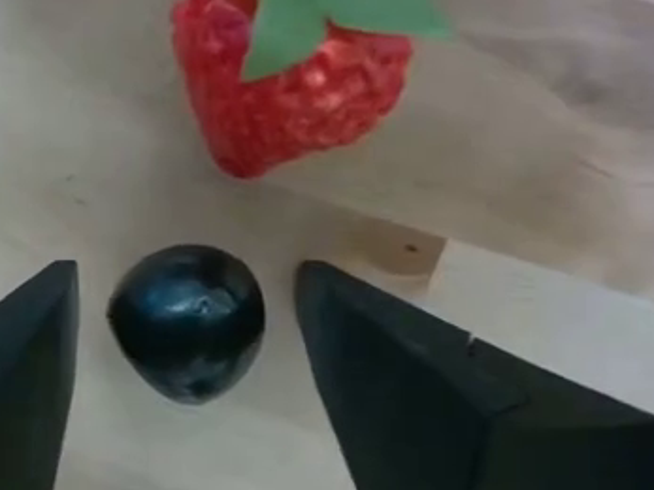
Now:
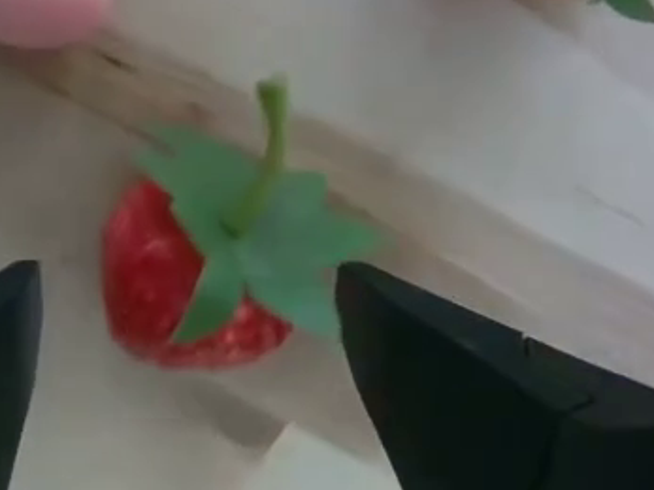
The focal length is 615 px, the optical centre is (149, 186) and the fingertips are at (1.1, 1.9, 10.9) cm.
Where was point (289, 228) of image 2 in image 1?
out of view
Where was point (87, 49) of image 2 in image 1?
out of view
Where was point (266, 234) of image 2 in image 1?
out of view
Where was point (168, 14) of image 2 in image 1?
out of view
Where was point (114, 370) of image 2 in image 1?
[229, 209]
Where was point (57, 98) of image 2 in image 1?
out of view
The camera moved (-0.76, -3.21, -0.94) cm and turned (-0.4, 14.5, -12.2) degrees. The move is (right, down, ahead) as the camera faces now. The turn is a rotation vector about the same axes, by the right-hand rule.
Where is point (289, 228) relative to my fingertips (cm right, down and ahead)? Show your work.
Match in image 1: out of view, so can't triangulate
Depth by eye ≈ 9.6 cm
Right of the camera = (x − centre x) × depth ÷ focal length = (289 − 149) × 9.6 ÷ 615 = 2.2 cm
Down from the camera = (y − centre y) × depth ÷ focal length = (228 − 186) × 9.6 ÷ 615 = 0.7 cm
From the fingertips = (right, down, depth) − fingertips = (2.2, 0.7, 9.6) − (1.1, 1.9, 10.9) = (1.1, -1.2, -1.3) cm
Is that point where the fingertips would close? maybe
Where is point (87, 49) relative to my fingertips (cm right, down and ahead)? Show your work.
Match in image 1: out of view, so can't triangulate
Depth by eye ≈ 10.6 cm
Right of the camera = (x − centre x) × depth ÷ focal length = (87 − 149) × 10.6 ÷ 615 = -1.1 cm
Down from the camera = (y − centre y) × depth ÷ focal length = (49 − 186) × 10.6 ÷ 615 = -2.4 cm
From the fingertips = (right, down, depth) − fingertips = (-1.1, -2.4, 10.6) − (1.1, 1.9, 10.9) = (-2.2, -4.3, -0.3) cm
Is that point where the fingertips would close? no
